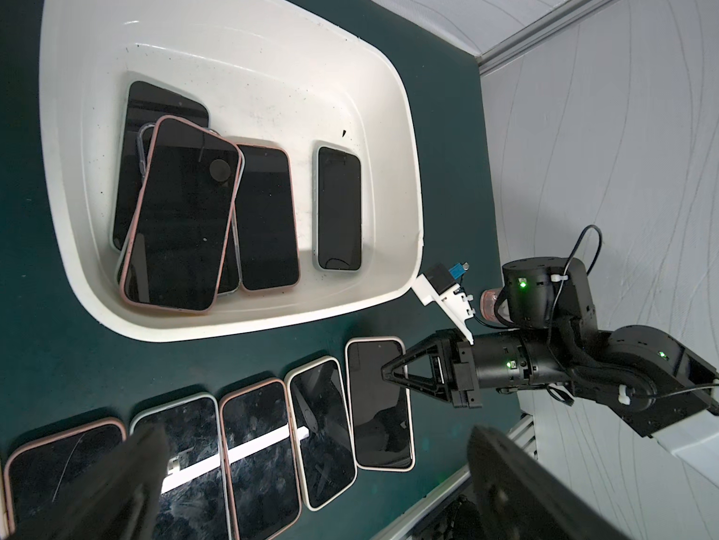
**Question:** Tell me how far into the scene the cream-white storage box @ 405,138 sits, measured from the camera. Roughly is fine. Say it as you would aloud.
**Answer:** forty centimetres

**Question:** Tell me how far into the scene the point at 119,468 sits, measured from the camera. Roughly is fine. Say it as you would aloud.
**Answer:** six centimetres

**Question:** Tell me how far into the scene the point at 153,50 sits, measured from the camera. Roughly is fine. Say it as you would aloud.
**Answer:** twenty-seven centimetres

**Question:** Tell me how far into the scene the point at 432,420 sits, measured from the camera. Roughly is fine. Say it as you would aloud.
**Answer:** fifty-one centimetres

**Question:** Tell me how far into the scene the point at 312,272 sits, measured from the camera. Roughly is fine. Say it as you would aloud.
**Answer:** thirty-eight centimetres

